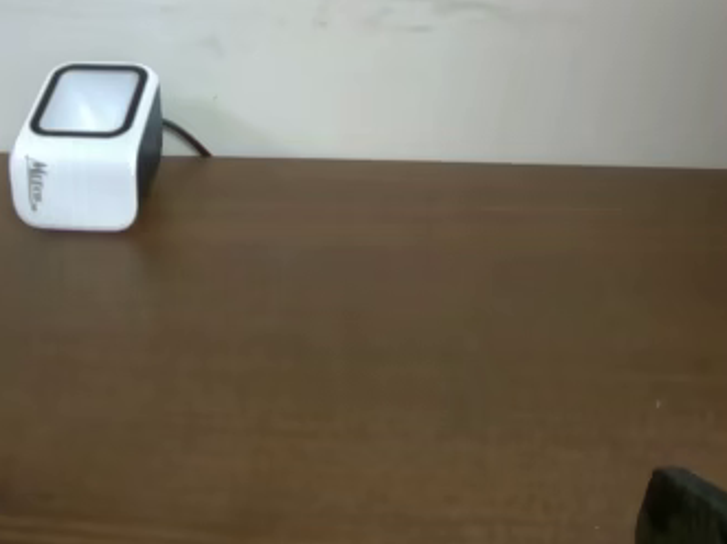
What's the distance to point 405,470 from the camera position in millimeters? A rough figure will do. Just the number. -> 324
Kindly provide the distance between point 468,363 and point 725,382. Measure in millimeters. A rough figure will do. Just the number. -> 133
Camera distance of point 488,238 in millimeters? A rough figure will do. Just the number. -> 519
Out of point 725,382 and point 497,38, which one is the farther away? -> point 497,38
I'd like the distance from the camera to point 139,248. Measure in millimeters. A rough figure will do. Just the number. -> 475
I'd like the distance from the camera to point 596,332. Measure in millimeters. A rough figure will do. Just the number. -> 428
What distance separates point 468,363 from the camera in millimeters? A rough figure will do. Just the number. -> 395
